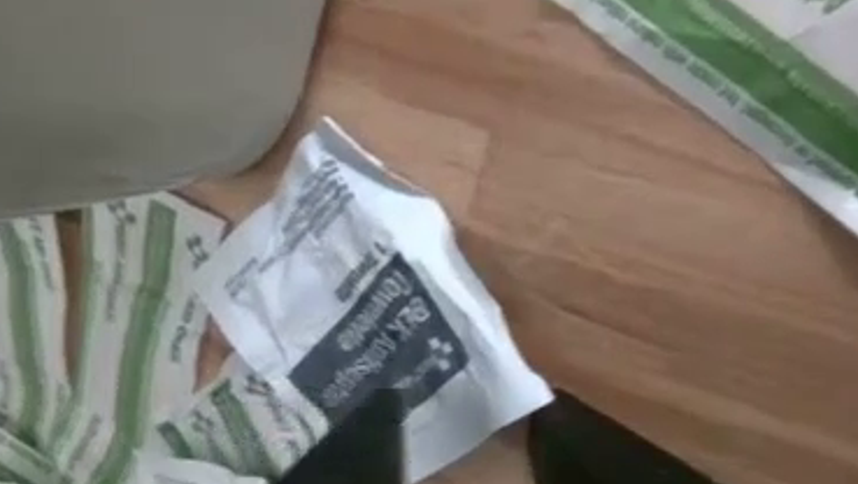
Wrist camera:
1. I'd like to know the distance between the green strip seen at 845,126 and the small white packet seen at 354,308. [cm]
7.3 centimetres
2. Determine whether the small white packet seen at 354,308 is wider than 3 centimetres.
yep
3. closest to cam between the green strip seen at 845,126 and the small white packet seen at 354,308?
the green strip
